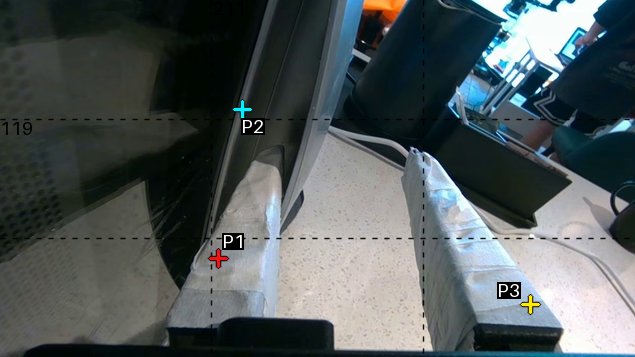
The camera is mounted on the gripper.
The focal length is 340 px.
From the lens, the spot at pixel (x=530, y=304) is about 73 millimeters away.
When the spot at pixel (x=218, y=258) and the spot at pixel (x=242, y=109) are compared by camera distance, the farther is the spot at pixel (x=242, y=109).
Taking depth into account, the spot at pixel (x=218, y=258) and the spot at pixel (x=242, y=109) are 64 millimeters apart.
